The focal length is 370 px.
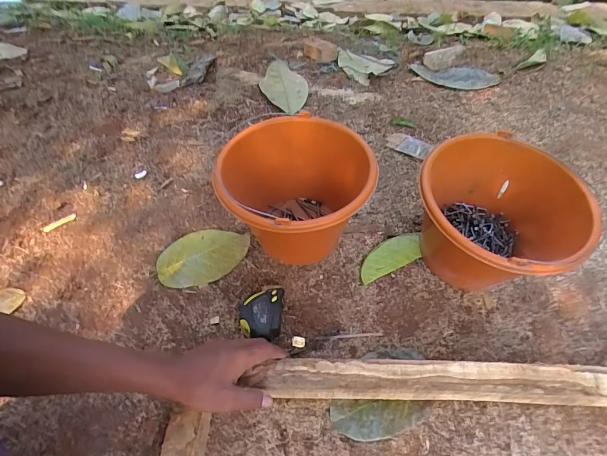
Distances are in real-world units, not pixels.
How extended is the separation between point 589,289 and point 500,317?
0.175 meters

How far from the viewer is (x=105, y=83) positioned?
1.030 m

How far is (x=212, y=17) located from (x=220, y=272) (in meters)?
2.421

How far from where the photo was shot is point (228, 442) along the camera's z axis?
1.603 feet

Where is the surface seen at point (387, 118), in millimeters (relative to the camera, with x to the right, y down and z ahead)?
(211, -274, 933)

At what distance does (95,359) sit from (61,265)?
341mm

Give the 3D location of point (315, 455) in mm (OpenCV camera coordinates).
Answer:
(16, 295, 482)

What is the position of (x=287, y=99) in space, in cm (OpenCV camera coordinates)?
(-4.3, -35.0, 101.2)

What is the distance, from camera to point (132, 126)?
0.896m

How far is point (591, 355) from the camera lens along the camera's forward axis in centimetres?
55.9

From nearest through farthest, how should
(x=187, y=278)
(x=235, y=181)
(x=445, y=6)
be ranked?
1. (x=187, y=278)
2. (x=235, y=181)
3. (x=445, y=6)

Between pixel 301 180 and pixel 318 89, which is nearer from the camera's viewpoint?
pixel 301 180

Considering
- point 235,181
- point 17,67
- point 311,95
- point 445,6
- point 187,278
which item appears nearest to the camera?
point 187,278

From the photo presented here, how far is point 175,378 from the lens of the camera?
0.419 meters

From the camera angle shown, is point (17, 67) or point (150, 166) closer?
point (150, 166)

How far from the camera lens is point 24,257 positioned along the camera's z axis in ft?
2.168

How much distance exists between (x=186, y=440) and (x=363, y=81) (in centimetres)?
93.7

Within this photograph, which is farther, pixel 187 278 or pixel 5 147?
pixel 5 147

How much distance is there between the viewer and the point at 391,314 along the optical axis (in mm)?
602

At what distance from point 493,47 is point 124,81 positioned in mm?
1142

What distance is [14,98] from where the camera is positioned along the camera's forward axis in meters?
0.994

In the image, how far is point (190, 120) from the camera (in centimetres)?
91.2

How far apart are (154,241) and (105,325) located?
16.6 cm
